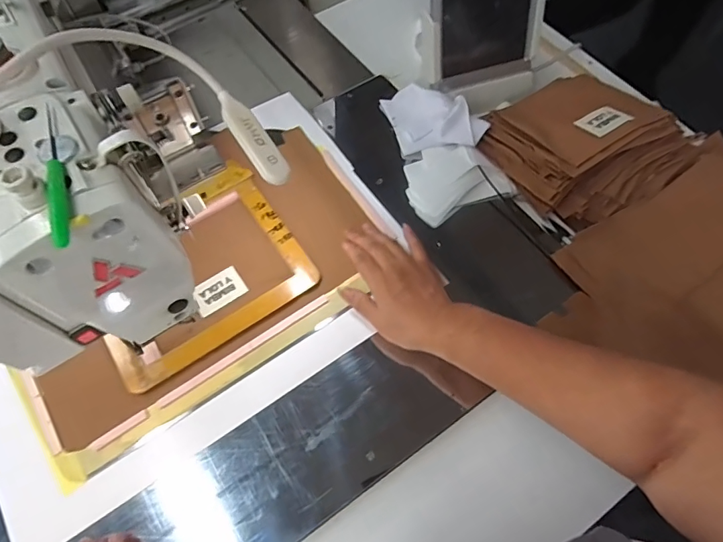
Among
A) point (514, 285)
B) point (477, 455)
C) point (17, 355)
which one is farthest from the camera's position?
point (514, 285)

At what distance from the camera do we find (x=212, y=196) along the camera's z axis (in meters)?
0.585

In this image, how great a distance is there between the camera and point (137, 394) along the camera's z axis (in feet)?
1.596

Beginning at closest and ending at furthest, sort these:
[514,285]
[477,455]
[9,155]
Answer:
[9,155] → [477,455] → [514,285]

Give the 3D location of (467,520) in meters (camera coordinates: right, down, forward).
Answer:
(0.106, 0.248, 0.459)

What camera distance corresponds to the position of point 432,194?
590mm

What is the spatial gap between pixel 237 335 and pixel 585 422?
1.175 ft

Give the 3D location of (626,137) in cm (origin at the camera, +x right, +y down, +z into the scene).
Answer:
(31.8, -16.1, 55.4)

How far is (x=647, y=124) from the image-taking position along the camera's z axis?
55.6 cm

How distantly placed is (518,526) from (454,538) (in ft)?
0.206

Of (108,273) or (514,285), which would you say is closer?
(108,273)

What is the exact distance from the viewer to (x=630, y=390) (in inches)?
13.38

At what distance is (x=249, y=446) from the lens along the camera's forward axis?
1.525ft

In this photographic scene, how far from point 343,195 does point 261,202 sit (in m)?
0.105

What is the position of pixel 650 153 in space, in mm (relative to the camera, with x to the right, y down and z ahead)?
(363, -147, 577)

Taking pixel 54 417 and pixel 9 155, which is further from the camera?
pixel 54 417

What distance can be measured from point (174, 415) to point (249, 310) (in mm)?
135

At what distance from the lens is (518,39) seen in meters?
0.638

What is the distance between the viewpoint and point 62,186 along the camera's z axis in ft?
0.938

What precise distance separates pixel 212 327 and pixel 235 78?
407 mm

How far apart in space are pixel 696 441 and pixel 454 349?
19.9 cm

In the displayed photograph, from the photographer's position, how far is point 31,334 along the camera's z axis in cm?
33.7

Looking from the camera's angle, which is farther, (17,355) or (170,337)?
(170,337)
